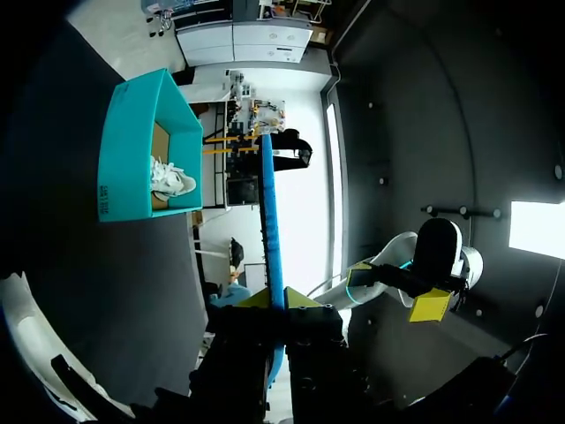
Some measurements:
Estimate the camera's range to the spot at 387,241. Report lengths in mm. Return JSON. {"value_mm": 2848}
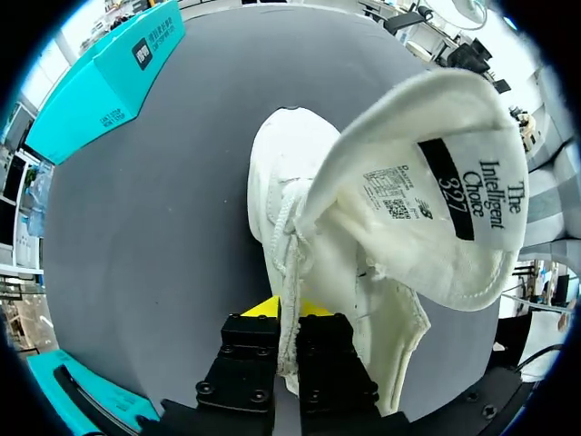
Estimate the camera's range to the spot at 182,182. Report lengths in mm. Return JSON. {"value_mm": 180}
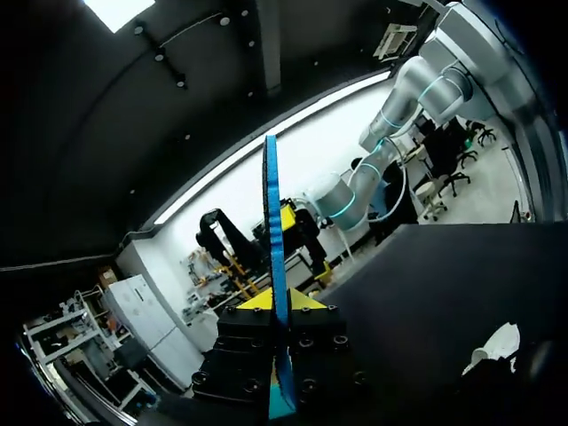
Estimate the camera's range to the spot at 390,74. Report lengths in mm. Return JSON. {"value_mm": 3135}
